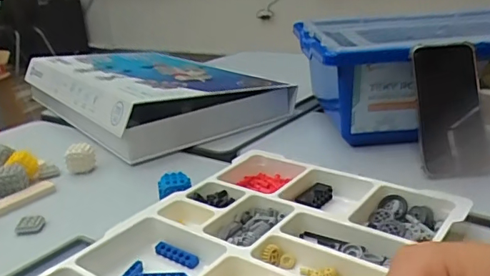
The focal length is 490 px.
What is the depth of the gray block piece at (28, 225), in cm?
53.4
